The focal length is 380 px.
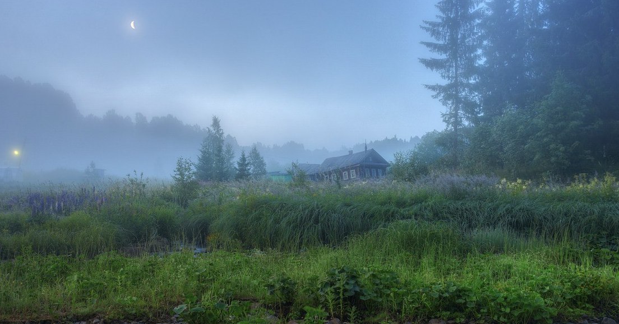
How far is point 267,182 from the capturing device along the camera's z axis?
13.5m

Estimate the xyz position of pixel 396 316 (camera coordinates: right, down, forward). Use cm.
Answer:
(81, 144, 357)

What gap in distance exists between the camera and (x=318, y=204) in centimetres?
783

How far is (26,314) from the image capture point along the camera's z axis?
11.4ft

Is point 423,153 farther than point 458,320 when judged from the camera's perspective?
Yes

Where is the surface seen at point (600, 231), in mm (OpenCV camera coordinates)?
(4833, 1155, 6411)

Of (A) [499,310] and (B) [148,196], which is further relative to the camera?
(B) [148,196]

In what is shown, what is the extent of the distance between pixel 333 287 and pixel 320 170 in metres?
12.2

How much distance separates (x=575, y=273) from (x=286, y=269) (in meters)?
3.17

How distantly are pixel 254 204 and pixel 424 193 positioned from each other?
3.91 meters

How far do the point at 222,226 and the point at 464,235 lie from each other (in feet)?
15.4

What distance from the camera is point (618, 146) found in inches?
745

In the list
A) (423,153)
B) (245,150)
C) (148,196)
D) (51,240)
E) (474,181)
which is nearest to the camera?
(51,240)

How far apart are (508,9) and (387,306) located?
91.9 ft

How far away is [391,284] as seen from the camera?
3.82m

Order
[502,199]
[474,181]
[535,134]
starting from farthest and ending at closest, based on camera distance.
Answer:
1. [535,134]
2. [474,181]
3. [502,199]

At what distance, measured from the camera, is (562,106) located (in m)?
17.4

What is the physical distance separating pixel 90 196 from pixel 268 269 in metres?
7.69

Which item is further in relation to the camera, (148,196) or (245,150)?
(245,150)

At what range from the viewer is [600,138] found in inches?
754

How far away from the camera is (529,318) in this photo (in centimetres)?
345

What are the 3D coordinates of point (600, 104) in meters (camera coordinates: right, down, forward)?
(14.79, -2.92, 19.68)

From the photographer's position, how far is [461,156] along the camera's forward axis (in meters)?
23.1
